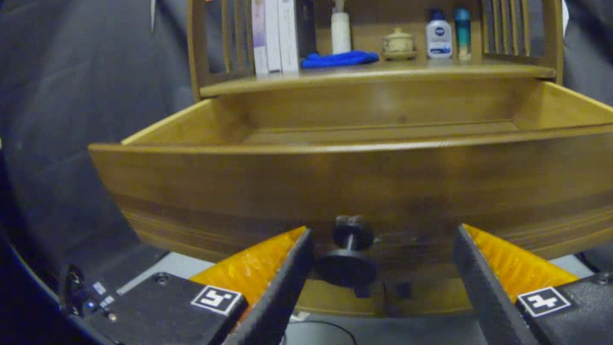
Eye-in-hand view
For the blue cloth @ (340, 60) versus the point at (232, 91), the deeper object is the blue cloth @ (340, 60).
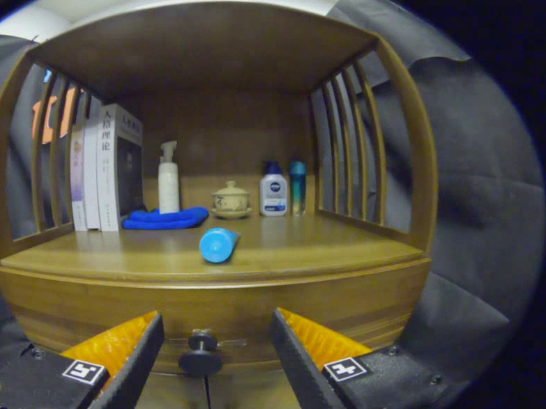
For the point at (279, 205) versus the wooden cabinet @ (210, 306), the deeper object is the point at (279, 205).
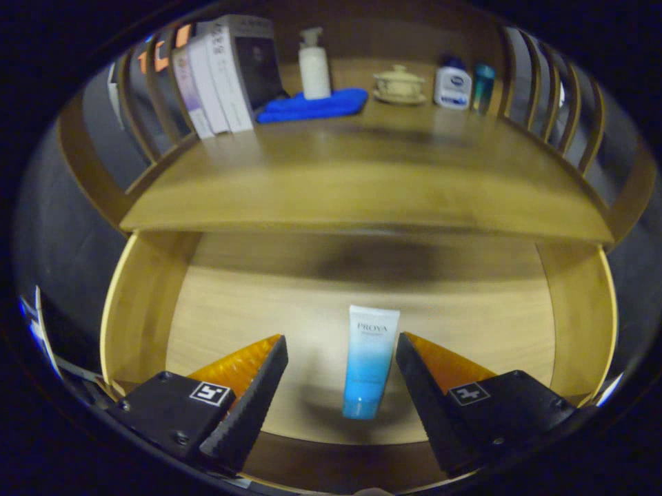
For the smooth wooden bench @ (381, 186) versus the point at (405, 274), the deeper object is the point at (405, 274).
